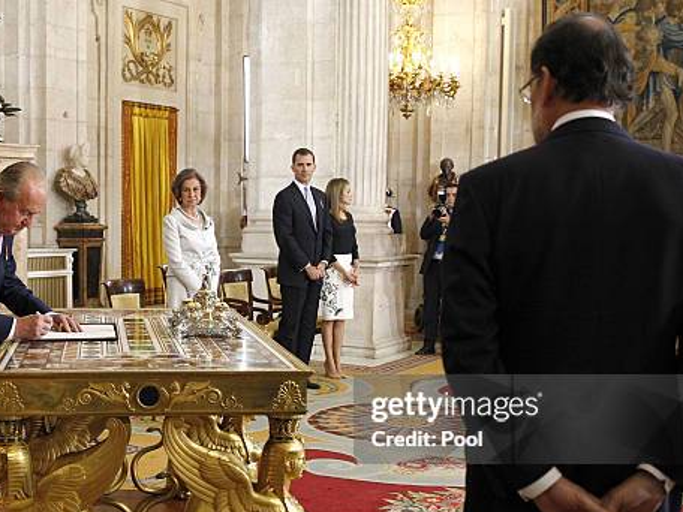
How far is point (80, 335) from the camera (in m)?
4.023
